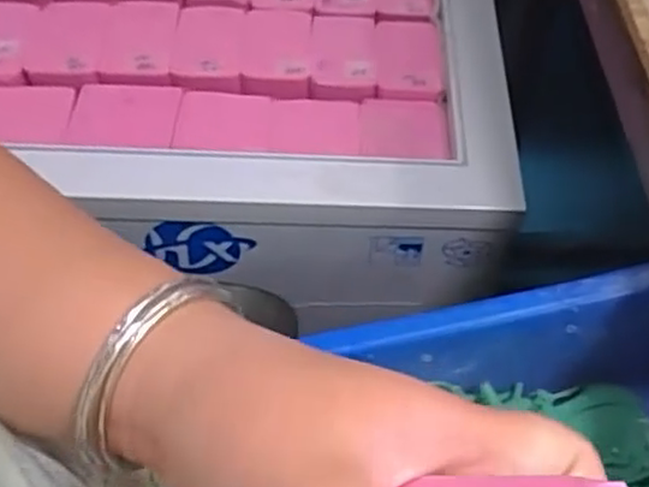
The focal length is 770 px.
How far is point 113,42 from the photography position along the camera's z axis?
53.3 centimetres

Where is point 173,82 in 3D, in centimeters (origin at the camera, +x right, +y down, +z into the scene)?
(-9.9, -10.7, 52.7)

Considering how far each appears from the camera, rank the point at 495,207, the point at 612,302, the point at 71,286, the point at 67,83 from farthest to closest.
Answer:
1. the point at 67,83
2. the point at 495,207
3. the point at 612,302
4. the point at 71,286

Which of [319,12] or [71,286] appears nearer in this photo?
[71,286]

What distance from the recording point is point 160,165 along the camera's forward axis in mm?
458

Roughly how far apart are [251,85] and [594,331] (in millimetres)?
299

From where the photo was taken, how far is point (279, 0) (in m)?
0.566

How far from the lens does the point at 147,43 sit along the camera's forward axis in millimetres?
531

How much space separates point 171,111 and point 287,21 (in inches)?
4.23

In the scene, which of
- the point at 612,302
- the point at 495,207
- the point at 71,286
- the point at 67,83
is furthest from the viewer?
the point at 67,83

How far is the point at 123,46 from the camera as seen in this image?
1.743 feet

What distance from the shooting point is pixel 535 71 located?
1.149 metres

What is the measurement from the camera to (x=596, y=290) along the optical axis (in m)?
0.307

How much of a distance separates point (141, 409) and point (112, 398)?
0.034 feet

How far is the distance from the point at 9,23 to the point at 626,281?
1.456 ft

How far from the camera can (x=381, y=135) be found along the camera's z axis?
1.713 ft

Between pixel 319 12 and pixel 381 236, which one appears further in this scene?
pixel 319 12

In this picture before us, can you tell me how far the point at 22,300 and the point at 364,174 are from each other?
248 mm

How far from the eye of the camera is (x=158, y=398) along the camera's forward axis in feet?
0.670

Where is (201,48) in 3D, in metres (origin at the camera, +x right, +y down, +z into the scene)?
(-0.081, -0.130, 0.527)

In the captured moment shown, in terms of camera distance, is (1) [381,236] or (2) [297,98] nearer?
(1) [381,236]

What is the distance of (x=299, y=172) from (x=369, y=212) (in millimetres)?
50

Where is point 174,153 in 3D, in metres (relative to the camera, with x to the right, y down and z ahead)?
(-0.085, -0.053, 0.461)
